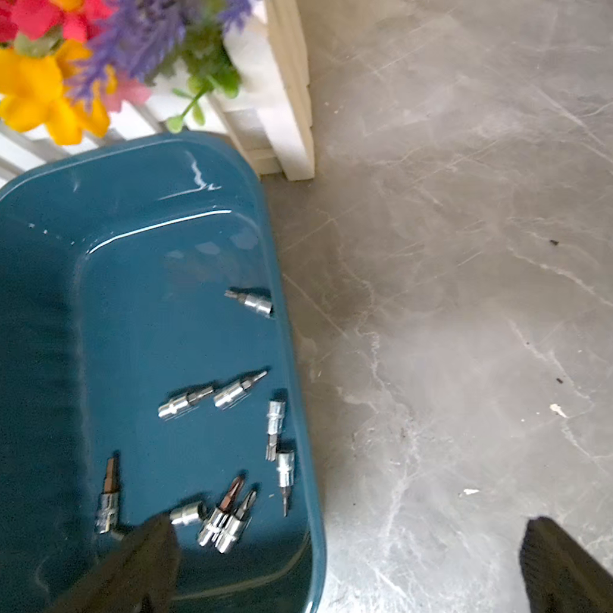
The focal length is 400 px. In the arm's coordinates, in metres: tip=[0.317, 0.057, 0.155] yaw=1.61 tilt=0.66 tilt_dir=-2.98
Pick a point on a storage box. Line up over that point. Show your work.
Storage box: at (23, 334)
Spot straight below the gripper: (367, 449)
Gap right in the picture ≈ -0.198 m
Gap up in the picture ≈ 0.060 m
Picture right, in the arm's axes = (cos(yaw), sin(yaw)) = (cos(1.61), sin(1.61)) = (-0.039, 0.999)
Picture up, in the arm's axes = (-sin(yaw), cos(yaw)) = (-0.999, -0.039)
Move = gap right × picture right + gap up × picture up = -0.198 × (-0.039, 0.999) + 0.060 × (-0.999, -0.039) = (-0.052, -0.200) m
Goal = tip + move = (0.317, 0.057) + (-0.052, -0.200) = (0.265, -0.143) m
Distance to move = √((-0.052)² + (-0.200)²) = 0.207 m
Lined up already (within 0.02 m)? 0.207 ≥ 0.02, so no
